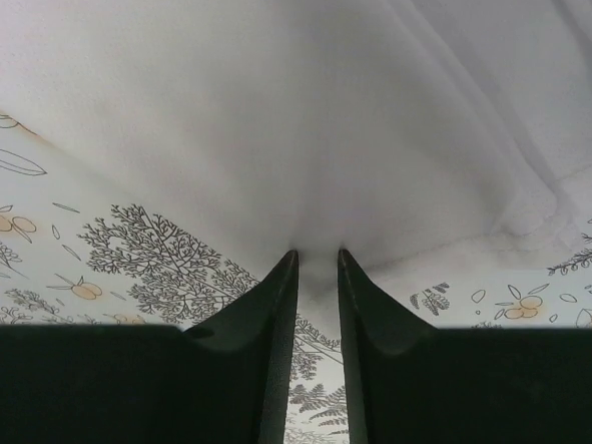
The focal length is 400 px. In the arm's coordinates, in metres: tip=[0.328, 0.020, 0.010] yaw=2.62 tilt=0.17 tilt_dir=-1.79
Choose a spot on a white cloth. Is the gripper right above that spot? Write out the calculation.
White cloth: pixel (422, 117)
Going straight down, the gripper lands at: (317, 255)
Gap right in the picture ≈ 0.030 m
Gap up in the picture ≈ 0.060 m
Picture right, in the arm's axes = (cos(yaw), sin(yaw)) = (cos(2.62), sin(2.62)) = (-0.867, 0.498)
Picture up, in the arm's axes = (-sin(yaw), cos(yaw)) = (-0.498, -0.867)
Move = gap right * picture right + gap up * picture up = 0.030 * (-0.867, 0.498) + 0.060 * (-0.498, -0.867) = (-0.056, -0.037) m
Target = tip + move = (0.328, 0.020) + (-0.056, -0.037) = (0.272, -0.017) m
Distance to move = sqrt((-0.056)^2 + (-0.037)^2) = 0.067 m
Lined up (within 0.02 m)? 0.067 >= 0.02, so no
